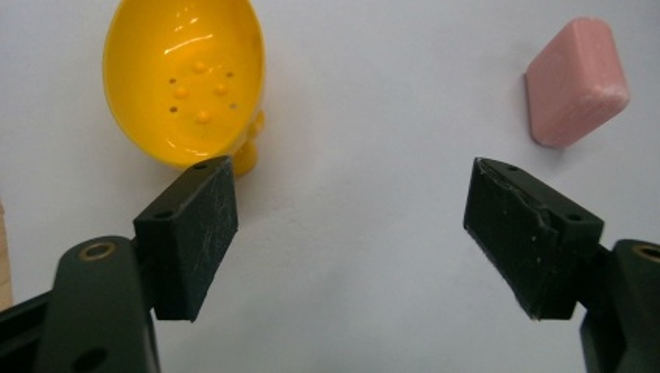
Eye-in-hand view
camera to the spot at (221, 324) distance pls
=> 6.3 in
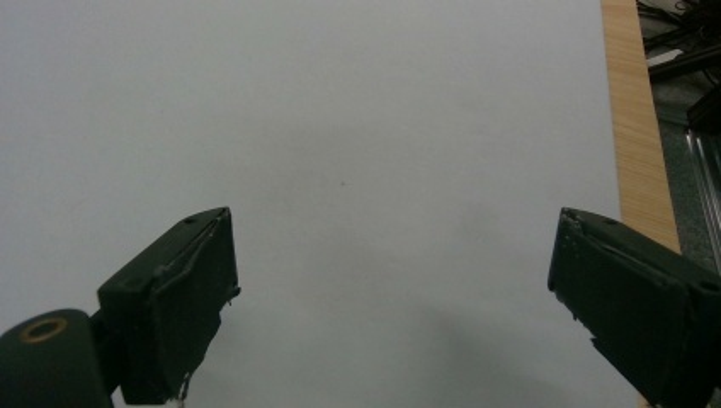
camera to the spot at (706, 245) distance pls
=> 36.0 in
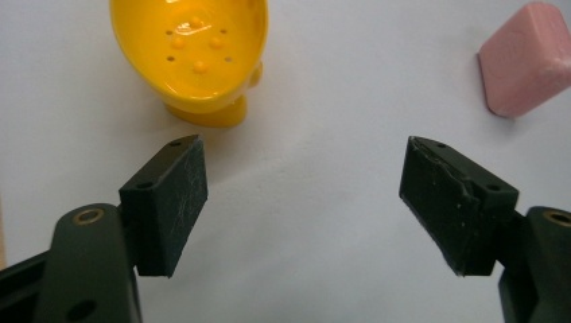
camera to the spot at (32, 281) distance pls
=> 2.5 in
